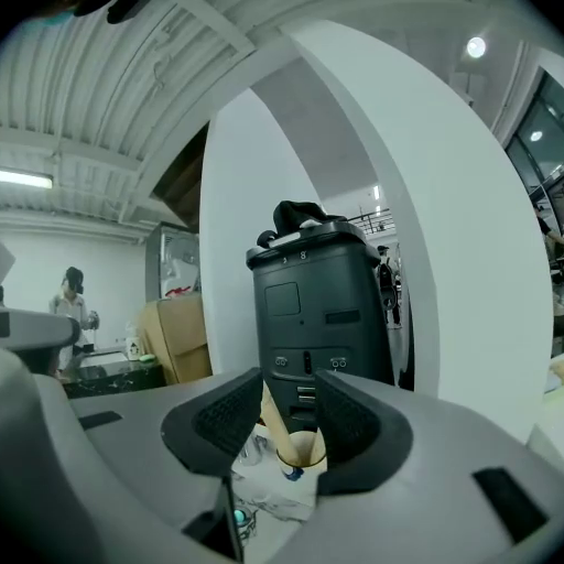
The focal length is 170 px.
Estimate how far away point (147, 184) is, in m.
1.406
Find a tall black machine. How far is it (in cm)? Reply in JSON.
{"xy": [320, 303], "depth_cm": 57.5}
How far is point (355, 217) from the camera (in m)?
5.437
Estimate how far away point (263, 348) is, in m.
0.699
